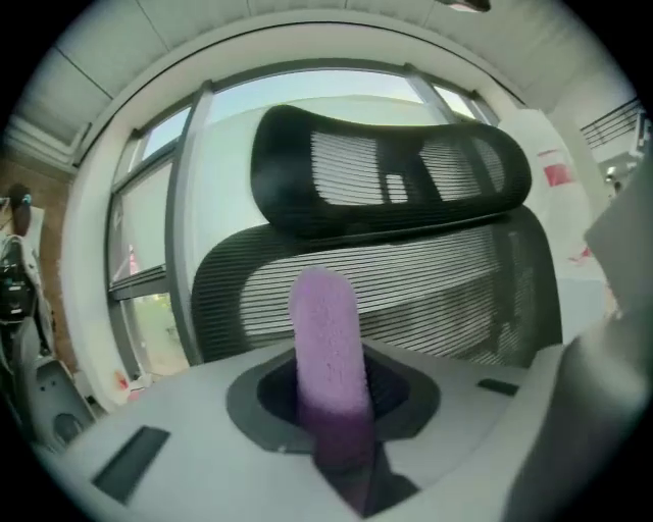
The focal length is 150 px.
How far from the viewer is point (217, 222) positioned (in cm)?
63.5

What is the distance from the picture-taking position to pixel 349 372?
2.66 inches

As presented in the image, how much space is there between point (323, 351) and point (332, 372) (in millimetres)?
12

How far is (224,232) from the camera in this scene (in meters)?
0.634

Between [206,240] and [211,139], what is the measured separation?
64.1 cm

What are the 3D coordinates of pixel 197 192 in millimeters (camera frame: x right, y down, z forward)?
(-695, -371, 631)

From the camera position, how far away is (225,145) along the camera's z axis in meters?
0.645

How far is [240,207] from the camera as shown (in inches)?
25.25

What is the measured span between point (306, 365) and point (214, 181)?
93.4 centimetres

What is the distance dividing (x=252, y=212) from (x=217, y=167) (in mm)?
369

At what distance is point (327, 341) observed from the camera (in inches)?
2.95

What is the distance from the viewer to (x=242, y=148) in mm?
649

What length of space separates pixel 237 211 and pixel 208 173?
1.059 ft

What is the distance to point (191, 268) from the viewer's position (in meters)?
0.576

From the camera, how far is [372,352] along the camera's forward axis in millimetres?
74

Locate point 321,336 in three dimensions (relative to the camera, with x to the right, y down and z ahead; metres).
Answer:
(-0.003, 0.040, 0.076)

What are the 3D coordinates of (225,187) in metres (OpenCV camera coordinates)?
(-0.509, -0.373, 0.641)
